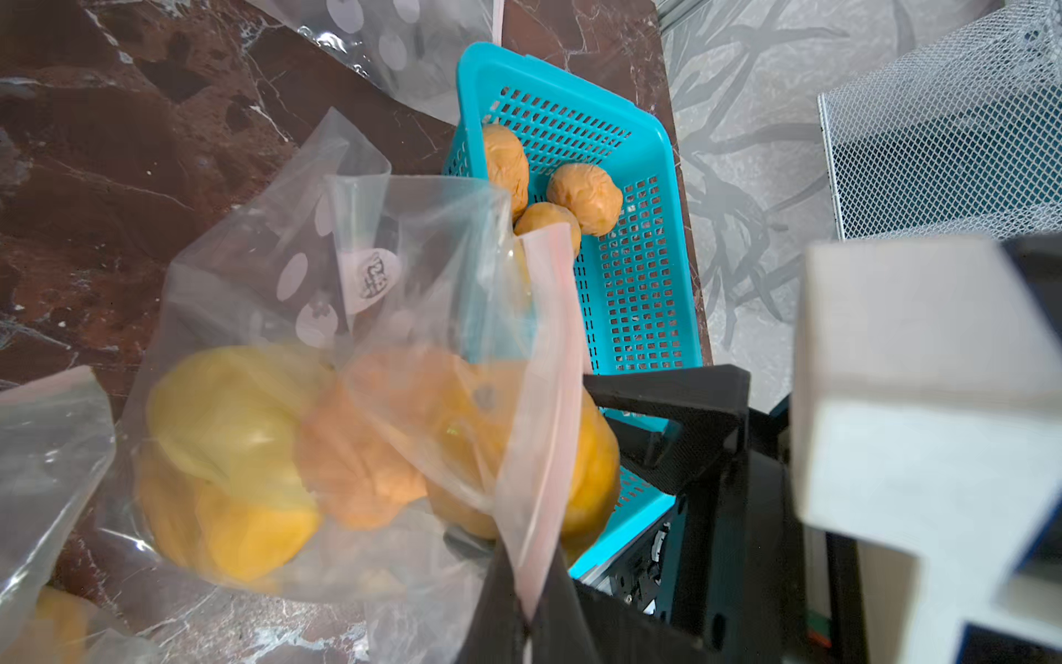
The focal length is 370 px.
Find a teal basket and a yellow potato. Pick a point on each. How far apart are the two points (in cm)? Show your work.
Teal basket: at (569, 120), depth ≈ 33.9 cm
Yellow potato: at (581, 187), depth ≈ 38.0 cm
Gap in the image plane ≈ 4.5 cm
Depth gap = 38.0 - 33.9 = 4.1 cm
Distance = √(gap in the image plane² + depth gap²) = √(4.5² + 4.1²) = 6.1 cm
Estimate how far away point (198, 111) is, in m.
0.23
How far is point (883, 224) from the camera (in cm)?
44.1
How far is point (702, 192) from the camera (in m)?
0.69
